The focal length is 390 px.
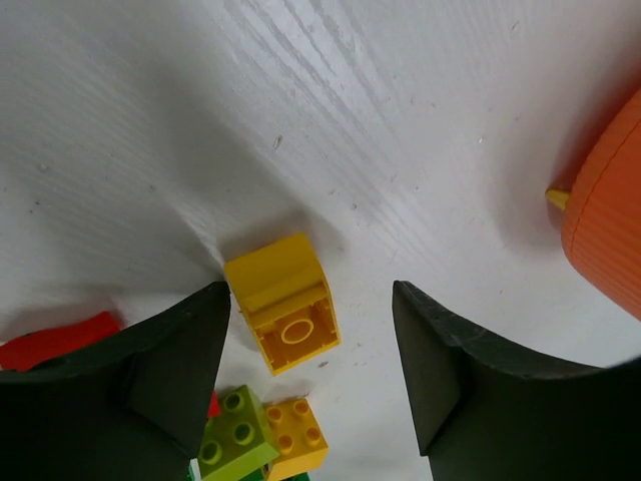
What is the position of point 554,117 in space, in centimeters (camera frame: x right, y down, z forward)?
(10.4, -5.8, 17.4)

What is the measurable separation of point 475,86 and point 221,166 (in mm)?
97

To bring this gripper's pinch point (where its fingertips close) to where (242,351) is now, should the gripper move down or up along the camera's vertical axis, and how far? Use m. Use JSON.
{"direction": "down", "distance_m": 0.031}

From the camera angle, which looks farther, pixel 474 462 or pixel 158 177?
pixel 158 177

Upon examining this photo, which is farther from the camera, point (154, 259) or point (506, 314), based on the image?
point (506, 314)

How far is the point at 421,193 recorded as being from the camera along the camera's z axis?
166mm

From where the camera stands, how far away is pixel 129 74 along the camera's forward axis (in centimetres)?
9.6

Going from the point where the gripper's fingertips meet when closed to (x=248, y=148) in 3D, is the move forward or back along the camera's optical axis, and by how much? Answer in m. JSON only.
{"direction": "back", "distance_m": 0.029}

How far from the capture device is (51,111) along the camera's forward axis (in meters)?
0.093

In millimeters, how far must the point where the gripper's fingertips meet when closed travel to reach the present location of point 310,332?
20

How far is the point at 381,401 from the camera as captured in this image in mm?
272

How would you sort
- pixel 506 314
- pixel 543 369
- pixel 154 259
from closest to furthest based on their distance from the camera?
1. pixel 543 369
2. pixel 154 259
3. pixel 506 314

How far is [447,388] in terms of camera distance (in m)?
0.079

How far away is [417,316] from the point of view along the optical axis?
0.343ft

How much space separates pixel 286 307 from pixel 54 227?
2.99 inches

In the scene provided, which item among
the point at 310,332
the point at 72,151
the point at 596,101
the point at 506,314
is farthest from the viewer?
the point at 506,314

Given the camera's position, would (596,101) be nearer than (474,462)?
No

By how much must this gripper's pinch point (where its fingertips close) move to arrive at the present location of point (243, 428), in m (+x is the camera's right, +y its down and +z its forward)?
(-0.030, 0.066, 0.026)

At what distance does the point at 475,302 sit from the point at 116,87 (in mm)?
222

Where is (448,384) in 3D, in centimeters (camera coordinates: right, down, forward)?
(2.5, 2.8, 7.9)

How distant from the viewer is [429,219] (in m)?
0.178

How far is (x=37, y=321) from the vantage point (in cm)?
12.4

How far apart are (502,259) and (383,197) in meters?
0.111

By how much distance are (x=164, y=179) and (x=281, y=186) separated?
38 mm

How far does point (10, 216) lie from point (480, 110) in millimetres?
159

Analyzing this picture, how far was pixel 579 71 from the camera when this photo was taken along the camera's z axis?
0.537 feet

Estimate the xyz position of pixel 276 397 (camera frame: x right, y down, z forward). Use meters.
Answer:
(-0.025, 0.082, 0.212)
